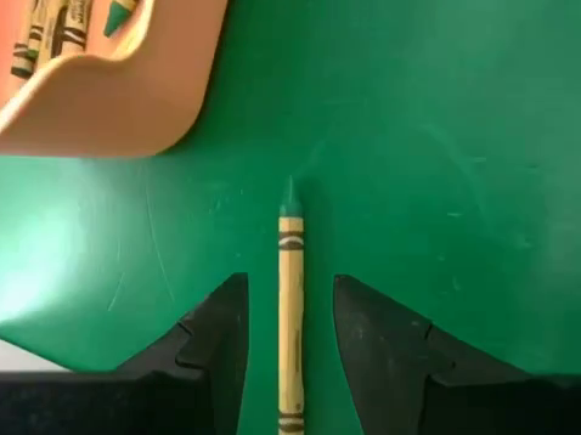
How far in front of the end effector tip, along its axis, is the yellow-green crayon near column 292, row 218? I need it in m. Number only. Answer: 0.031
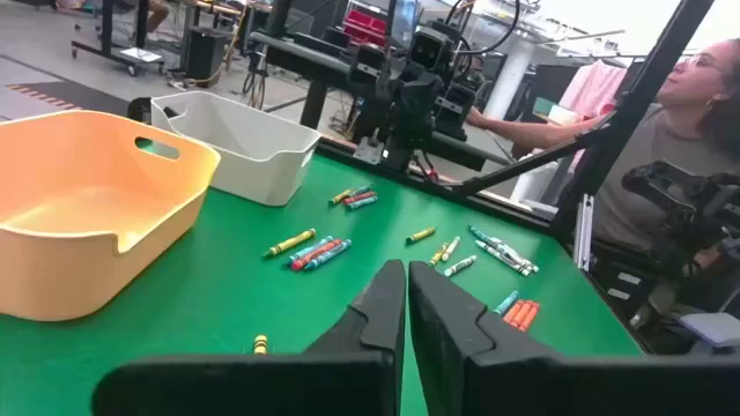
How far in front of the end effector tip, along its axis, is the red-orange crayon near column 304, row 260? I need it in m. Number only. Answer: 0.250
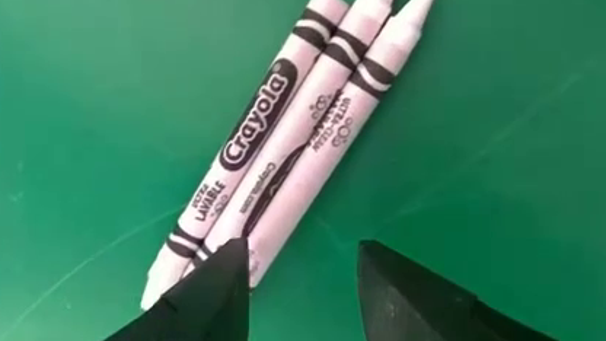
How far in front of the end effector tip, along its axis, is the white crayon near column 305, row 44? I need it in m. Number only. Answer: 0.012
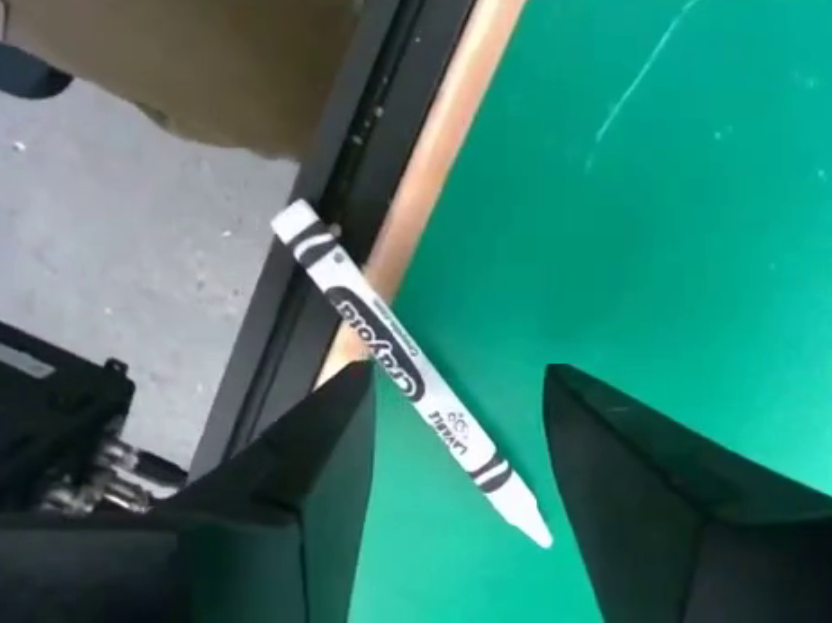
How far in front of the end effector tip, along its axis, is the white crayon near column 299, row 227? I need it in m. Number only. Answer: 0.019
